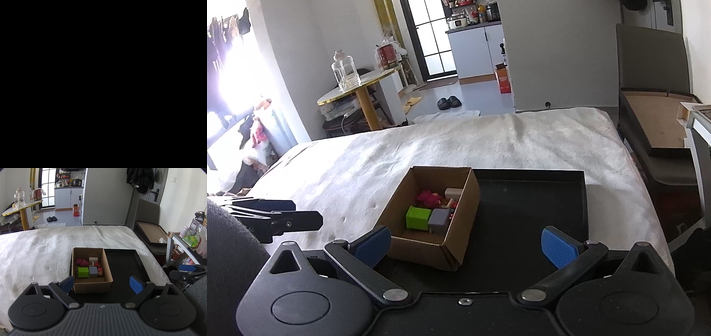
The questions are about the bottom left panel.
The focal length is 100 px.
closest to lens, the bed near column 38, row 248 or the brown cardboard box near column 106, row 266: the brown cardboard box
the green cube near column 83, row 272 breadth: 4.5 cm
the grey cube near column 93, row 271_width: 3.7 cm
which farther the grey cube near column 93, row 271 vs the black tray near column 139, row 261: the black tray
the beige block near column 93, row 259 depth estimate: 45.7 cm
